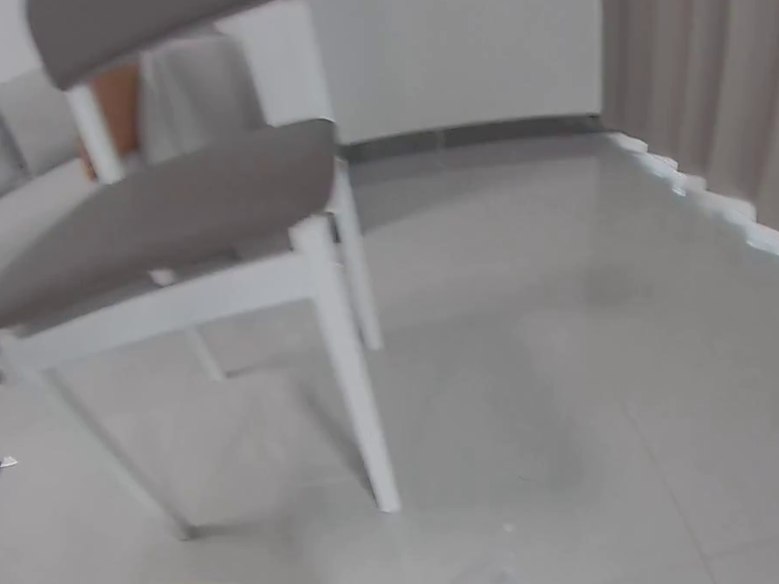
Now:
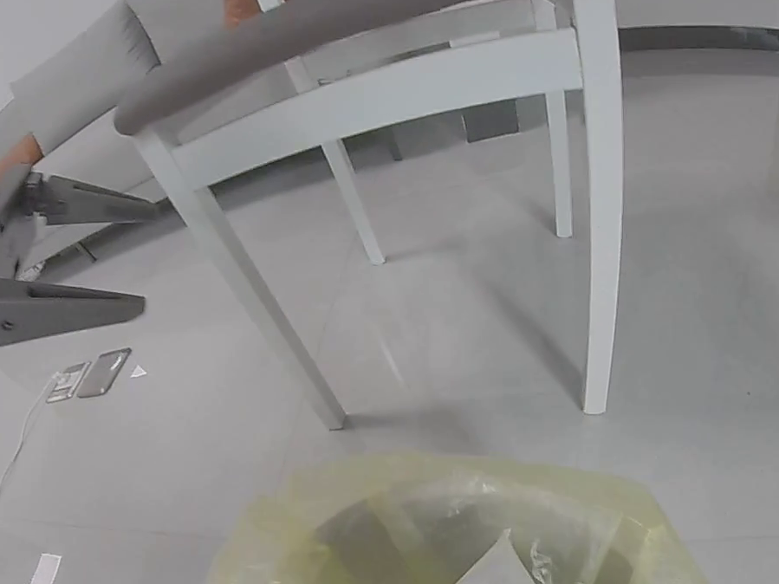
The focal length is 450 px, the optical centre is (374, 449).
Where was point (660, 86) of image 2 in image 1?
[481, 181]
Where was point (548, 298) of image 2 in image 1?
[359, 411]
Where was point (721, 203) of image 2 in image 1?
[513, 307]
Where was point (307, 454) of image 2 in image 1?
[163, 563]
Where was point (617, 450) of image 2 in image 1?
[412, 540]
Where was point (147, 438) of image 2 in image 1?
[20, 551]
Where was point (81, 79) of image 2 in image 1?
out of view
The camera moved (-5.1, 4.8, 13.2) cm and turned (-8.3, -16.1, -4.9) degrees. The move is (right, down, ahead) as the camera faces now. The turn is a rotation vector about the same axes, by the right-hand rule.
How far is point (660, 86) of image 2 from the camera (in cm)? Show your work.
In image 1: (481, 181)
Lens distortion: too large to triangulate
Depth ≈ 92.3 cm
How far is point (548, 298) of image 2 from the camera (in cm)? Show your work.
In image 1: (359, 411)
Lens distortion: too large to triangulate
Depth ≈ 60.7 cm
